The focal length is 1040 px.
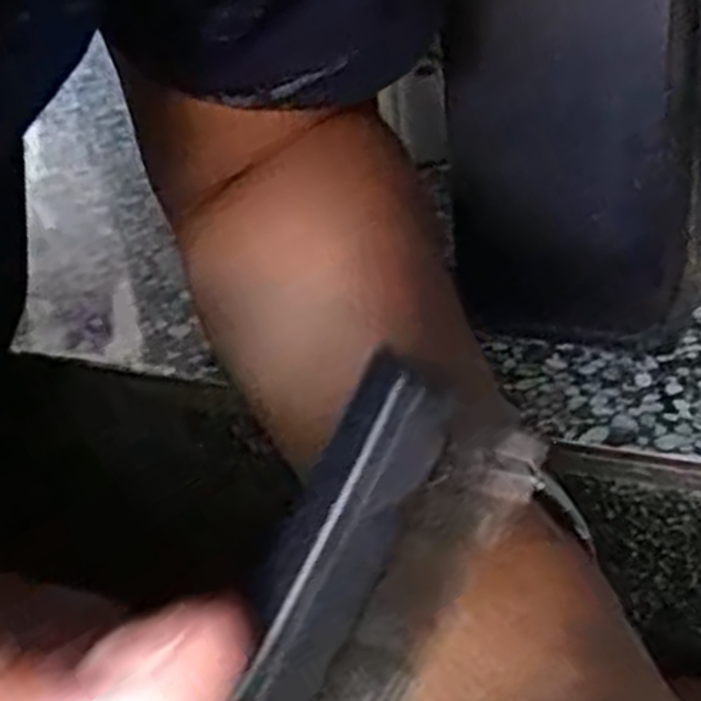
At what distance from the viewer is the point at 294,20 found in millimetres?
320

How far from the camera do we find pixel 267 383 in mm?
298

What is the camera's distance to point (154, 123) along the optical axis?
0.348 m

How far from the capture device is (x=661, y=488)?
0.303 meters

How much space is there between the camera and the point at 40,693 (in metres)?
0.100

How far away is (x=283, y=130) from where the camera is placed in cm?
32.1

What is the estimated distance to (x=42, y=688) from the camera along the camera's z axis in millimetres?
100

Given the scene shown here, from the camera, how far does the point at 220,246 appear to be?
1.053 ft
